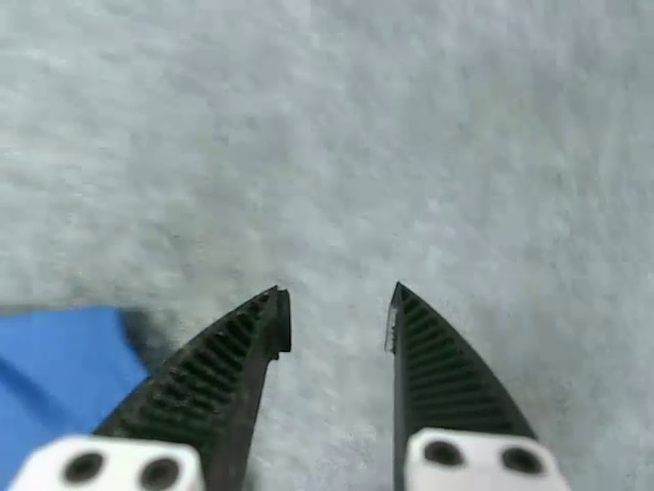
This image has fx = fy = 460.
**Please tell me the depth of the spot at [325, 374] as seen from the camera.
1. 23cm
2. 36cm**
1

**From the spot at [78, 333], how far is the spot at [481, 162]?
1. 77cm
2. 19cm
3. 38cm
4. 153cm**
2

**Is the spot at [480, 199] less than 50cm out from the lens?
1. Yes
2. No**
1

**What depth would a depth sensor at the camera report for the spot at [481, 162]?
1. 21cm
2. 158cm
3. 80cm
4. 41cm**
1

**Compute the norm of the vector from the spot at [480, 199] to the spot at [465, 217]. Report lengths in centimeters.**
1cm

